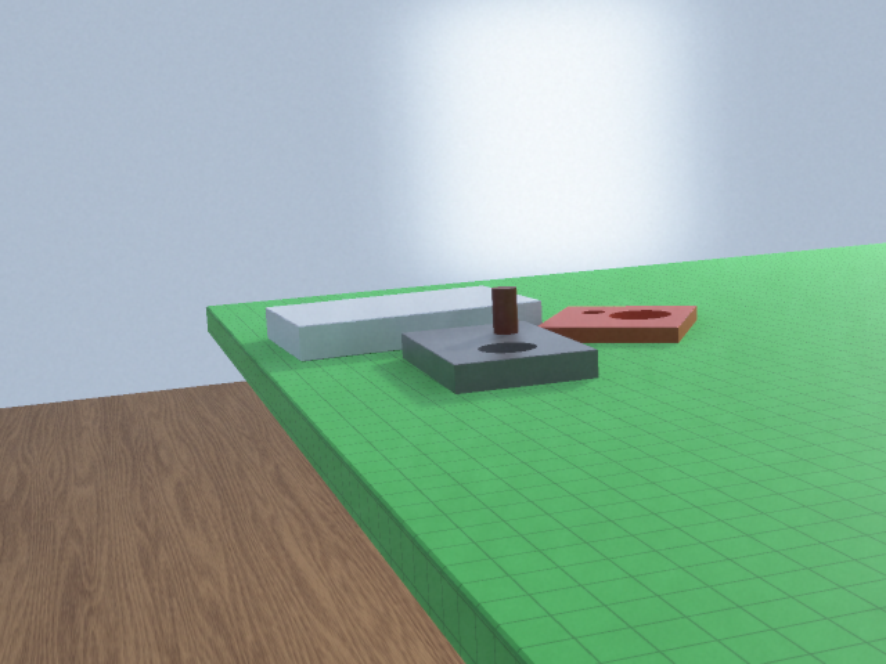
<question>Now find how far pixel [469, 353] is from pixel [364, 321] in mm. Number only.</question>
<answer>149</answer>
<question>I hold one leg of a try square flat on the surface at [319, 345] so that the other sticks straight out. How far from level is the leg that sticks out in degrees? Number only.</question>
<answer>0</answer>
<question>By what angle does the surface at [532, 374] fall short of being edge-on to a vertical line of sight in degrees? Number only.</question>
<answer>0</answer>
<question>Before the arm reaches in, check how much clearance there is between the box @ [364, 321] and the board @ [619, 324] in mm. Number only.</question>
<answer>5</answer>
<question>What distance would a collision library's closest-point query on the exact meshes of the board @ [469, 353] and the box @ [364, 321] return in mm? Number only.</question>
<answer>32</answer>
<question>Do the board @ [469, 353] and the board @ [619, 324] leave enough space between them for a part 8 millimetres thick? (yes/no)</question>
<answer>yes</answer>
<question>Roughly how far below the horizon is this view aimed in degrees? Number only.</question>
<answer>9</answer>
